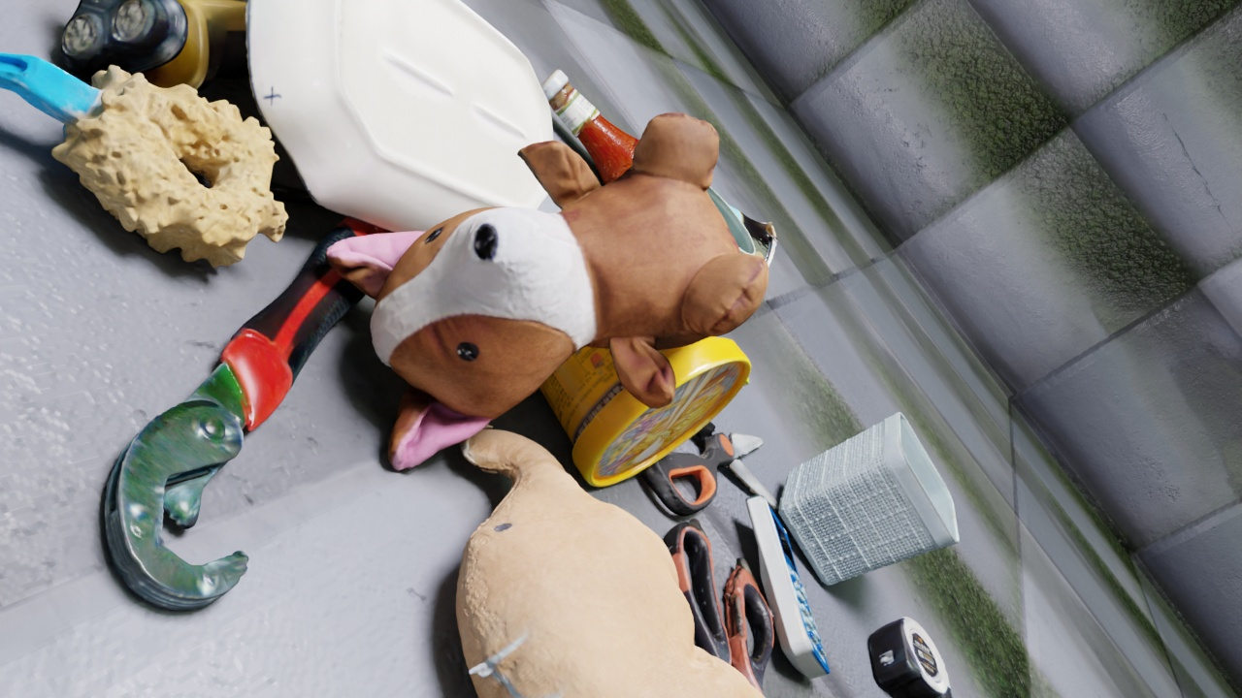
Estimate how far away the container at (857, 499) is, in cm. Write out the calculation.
Edge pixels: (798, 546), (939, 471)
Actual span across the line of sight ≈ 12.7 cm
Span in the image = √((939 - 798)² + (546 - 471)²) = 160 px
Focal length ≈ 890 px
Depth = focal length · actual span / span in the image = 890 · 12.7 / 160 = 70.6 cm
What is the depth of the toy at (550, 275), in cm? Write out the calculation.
Edge pixels: (391, 367), (767, 253)
Actual span across the line of sight ≈ 19.0 cm
Span in the image = √((767 - 391)² + (367 - 253)²) = 393 px
Depth = focal length · actual span / span in the image = 890 · 19.0 / 393 = 43.0 cm
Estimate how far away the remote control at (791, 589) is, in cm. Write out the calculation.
Edge pixels: (755, 496), (811, 678)
Actual span across the line of sight ≈ 13.1 cm
Span in the image = √((811 - 755)² + (678 - 496)²) = 190 px
Depth = focal length · actual span / span in the image = 890 · 13.1 / 190 = 61.4 cm
